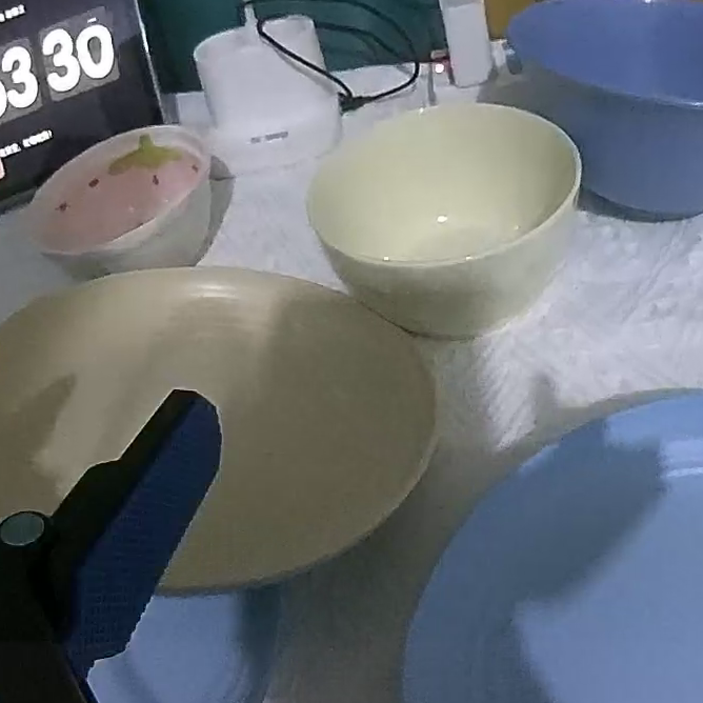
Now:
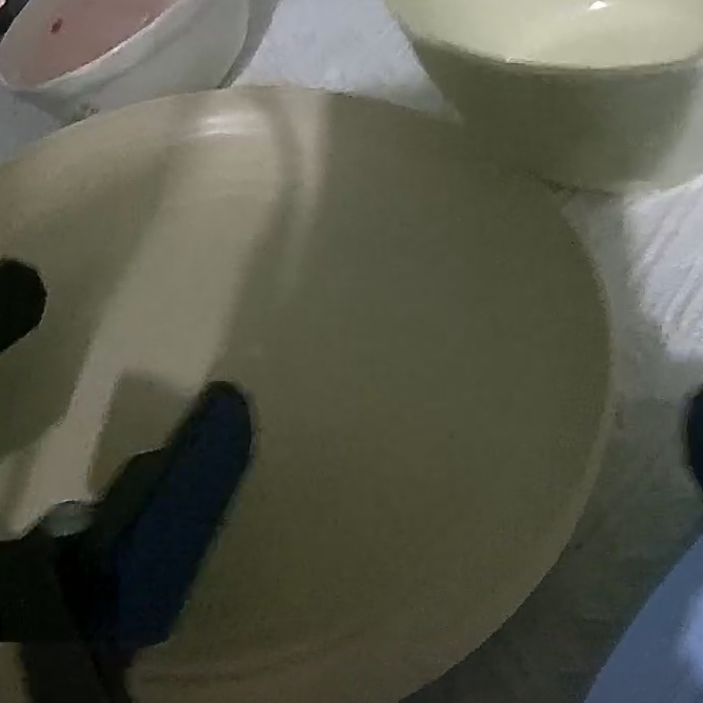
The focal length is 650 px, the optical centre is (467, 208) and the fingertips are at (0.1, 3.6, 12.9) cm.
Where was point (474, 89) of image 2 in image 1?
[359, 274]
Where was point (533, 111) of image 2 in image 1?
[394, 288]
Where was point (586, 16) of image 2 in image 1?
[434, 226]
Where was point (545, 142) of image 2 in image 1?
[404, 306]
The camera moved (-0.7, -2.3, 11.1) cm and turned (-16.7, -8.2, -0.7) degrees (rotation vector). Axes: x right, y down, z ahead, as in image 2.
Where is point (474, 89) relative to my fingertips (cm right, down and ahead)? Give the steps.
In image 1: (359, 274)
Lens distortion: small
With the camera's turn undone = (359, 274) rotated by (16.7, 8.2, 0.7) degrees = (453, 82)
Disparity in x = 453 - 474 = -21 px
Pixels from centre = 453 - 467 = -14 px
Depth = (focal length × move right - pixels from centre × move ahead) / disparity = (650 × (-0.7) - (-14) × 11.1) / (-21) = (-455 - (-155.4)) / (-21) = -299.6 / (-21) = 14.3 cm
Right of the camera = (x - centre x) × depth / focal length = (474 - 467) × 14.3 / 650 = 0.2 cm
Down from the camera = (y - centre y) × depth / focal length = (89 - 208) × 14.3 / 650 = -2.6 cm
From the fingertips = (right, down, depth) - fingertips = (0.2, -2.6, 14.3) - (0.1, 3.6, 12.9) = (0.1, -6.2, 1.4) cm
Between the fingers? no
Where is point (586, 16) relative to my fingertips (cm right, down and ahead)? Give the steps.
In image 1: (434, 226)
Lens distortion: too large to triangulate
Depth by eye ≈ 21.1 cm
Right of the camera ≈ 4.1 cm
Down from the camera ≈ -6.5 cm
From the fingertips = (right, down, depth) - fingertips = (4.1, -6.5, 21.1) - (0.1, 3.6, 12.9) = (4.0, -10.1, 8.2) cm
Between the fingers? no
